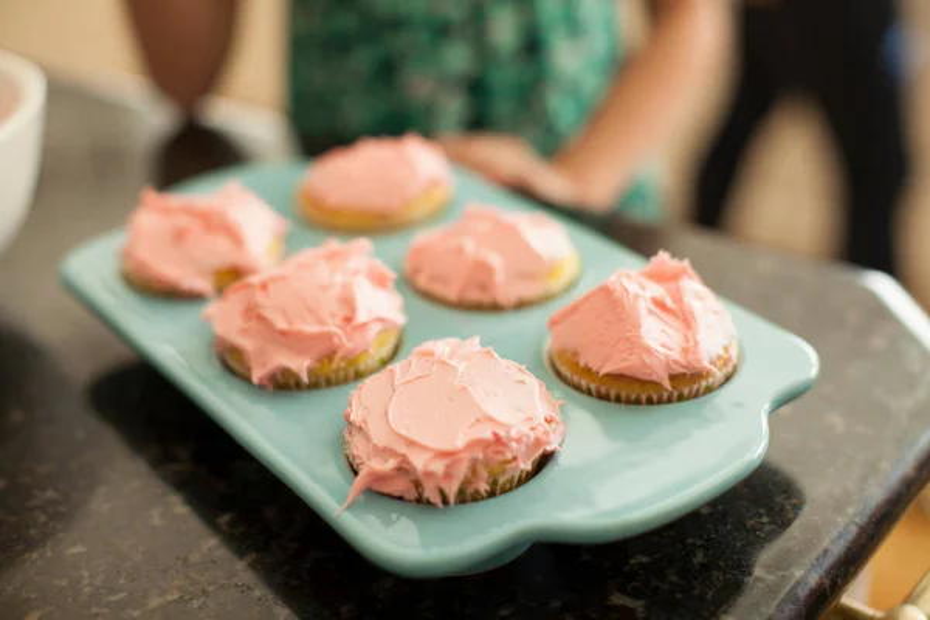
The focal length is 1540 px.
* **the spot at (409, 473) camera depth (centimetres):** 52
* **the cupcake wrapper near (470, 496) distance from lens (centimetres):** 53
* **depth to the muffin tin (centimetres):** 51
* **camera-to-gold foil cupcake liner near (654, 394) distance (centimetres):** 57
* **Euclidean distance the cupcake wrapper near (470, 496) to the gold foil cupcake liner near (654, 394) (centimetres):** 9
